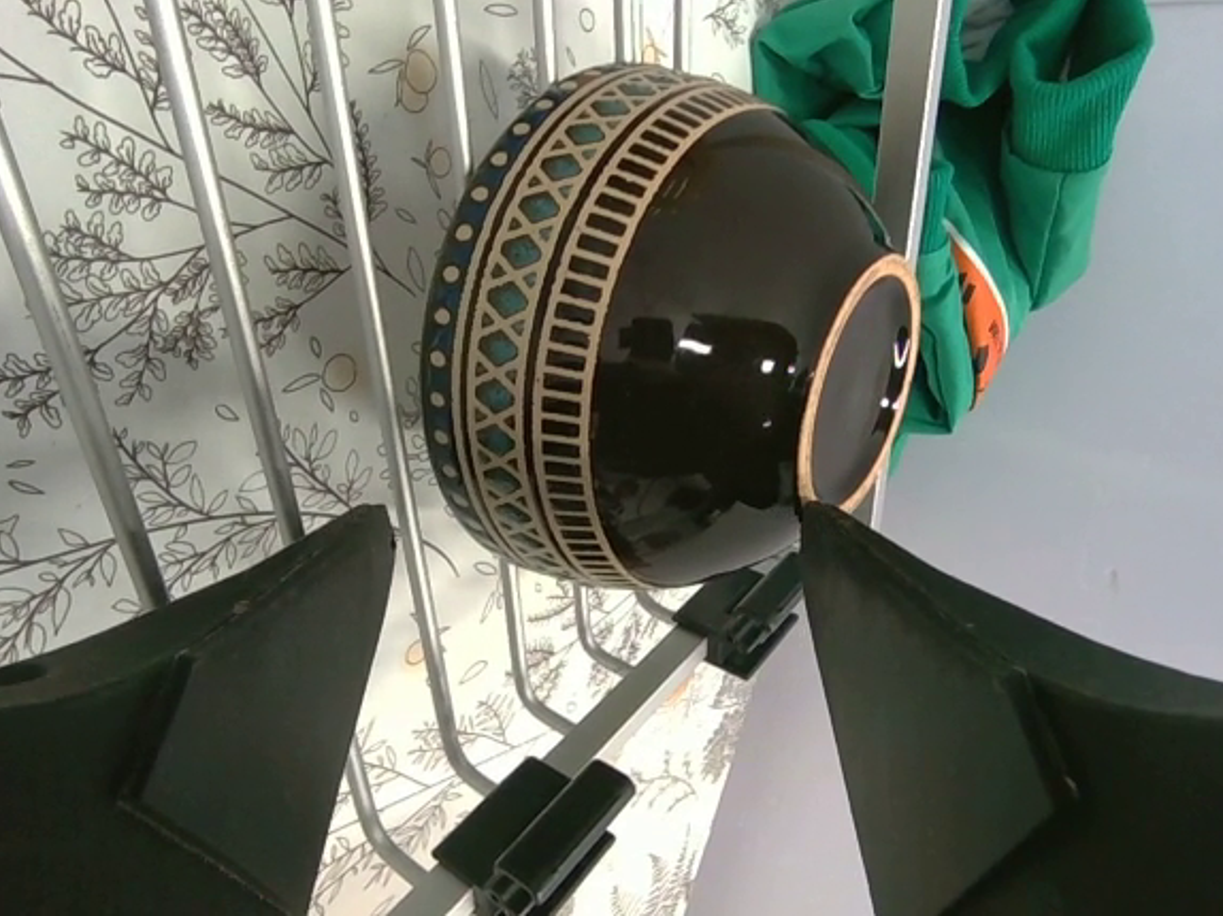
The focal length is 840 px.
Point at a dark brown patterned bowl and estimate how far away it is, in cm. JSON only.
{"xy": [670, 341], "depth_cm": 12.9}
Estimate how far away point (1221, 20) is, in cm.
42.8
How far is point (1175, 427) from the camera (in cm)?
41.9
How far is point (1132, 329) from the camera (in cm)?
43.4
